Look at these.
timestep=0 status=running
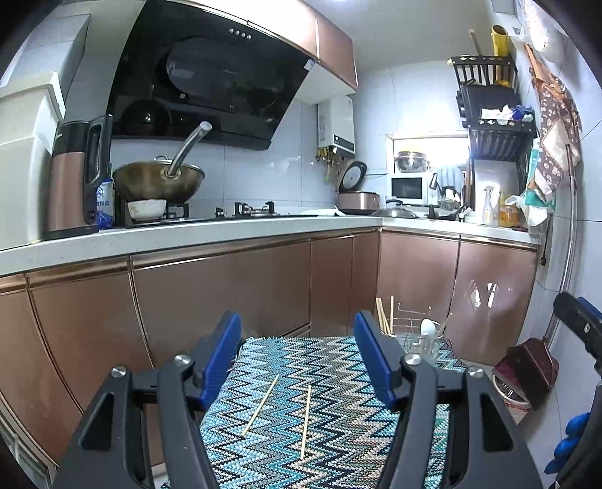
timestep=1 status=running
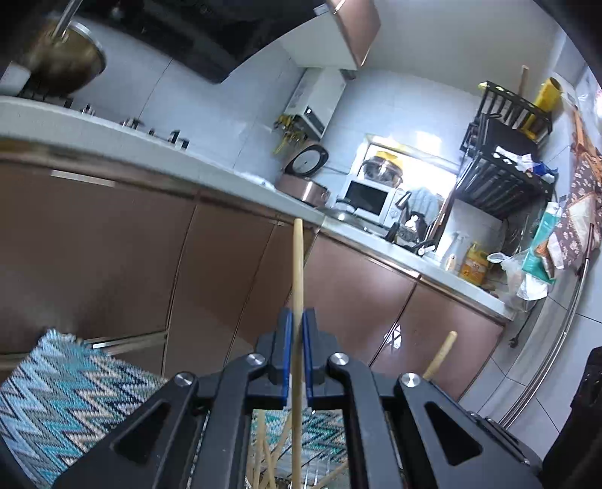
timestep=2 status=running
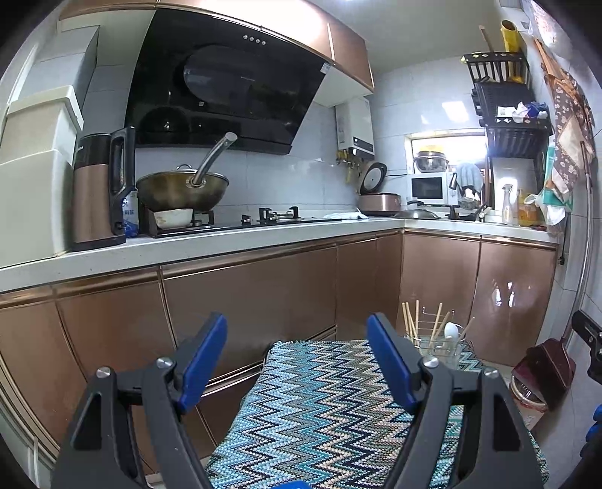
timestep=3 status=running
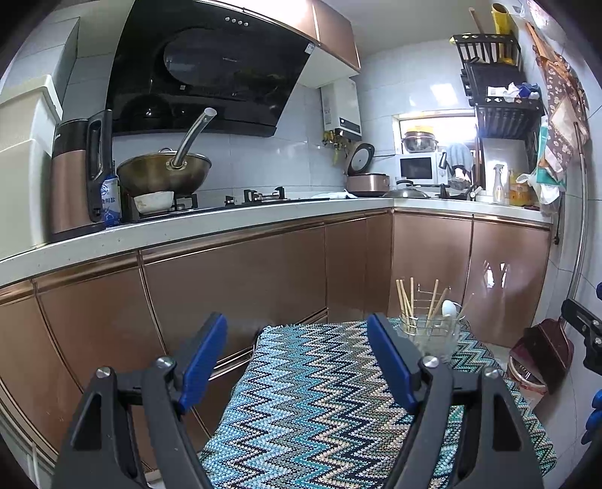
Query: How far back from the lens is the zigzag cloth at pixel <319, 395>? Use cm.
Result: 38.6 cm.
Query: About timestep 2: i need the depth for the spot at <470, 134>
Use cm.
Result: It's 121.2 cm away.
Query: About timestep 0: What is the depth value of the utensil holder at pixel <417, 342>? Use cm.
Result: Close to 39.7 cm.
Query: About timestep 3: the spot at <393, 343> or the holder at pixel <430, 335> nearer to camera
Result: Going with the spot at <393, 343>.
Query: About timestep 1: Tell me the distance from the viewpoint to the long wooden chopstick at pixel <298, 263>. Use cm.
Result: That's 14.2 cm.
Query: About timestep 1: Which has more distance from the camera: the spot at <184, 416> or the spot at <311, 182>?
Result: The spot at <311, 182> is more distant.
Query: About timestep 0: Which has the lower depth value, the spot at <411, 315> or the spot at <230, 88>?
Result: The closer one is the spot at <230, 88>.
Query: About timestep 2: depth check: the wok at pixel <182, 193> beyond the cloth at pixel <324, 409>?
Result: Yes.
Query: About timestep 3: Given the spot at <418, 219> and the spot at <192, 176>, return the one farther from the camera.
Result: The more distant is the spot at <418, 219>.
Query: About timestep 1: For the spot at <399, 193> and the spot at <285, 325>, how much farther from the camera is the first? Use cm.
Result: The spot at <399, 193> is farther by 116.4 cm.
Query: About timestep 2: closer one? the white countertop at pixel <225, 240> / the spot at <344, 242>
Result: The white countertop at pixel <225, 240> is nearer the lens.
